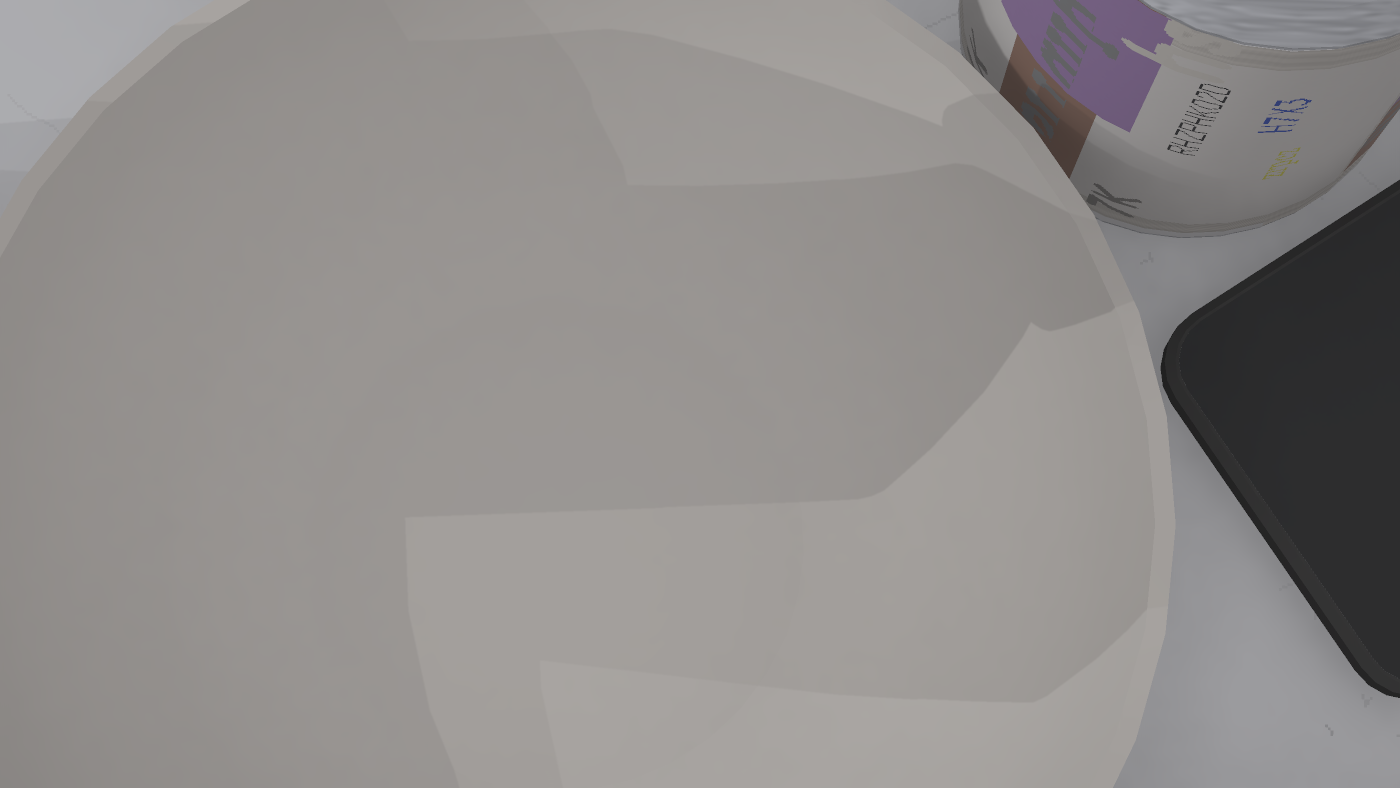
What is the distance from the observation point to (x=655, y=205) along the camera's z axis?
0.506 metres

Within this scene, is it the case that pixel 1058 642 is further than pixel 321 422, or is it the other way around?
pixel 321 422

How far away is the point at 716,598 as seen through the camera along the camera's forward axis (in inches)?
19.59

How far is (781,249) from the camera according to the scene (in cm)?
50.3

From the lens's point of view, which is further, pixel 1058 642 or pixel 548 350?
pixel 548 350

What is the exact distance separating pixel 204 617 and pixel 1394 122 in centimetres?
21.0

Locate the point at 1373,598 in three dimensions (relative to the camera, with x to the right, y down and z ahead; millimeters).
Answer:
(106, 32, 493)

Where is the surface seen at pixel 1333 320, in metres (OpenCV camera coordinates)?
(0.101, -0.012, 0.501)

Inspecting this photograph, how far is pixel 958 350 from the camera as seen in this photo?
0.491 metres

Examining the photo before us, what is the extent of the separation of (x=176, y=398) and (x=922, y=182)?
0.122 meters

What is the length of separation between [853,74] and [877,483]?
0.065 metres

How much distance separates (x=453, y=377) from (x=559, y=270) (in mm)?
24

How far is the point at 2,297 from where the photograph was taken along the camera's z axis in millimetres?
471

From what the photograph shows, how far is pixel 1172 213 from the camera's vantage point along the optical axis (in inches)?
19.45

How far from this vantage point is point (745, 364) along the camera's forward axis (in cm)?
50.5

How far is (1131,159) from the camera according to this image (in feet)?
1.548

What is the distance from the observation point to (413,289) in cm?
50.7

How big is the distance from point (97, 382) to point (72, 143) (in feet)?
0.128

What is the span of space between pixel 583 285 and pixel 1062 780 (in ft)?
0.374

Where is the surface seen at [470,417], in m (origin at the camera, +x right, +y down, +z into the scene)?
(-0.037, 0.004, 0.503)
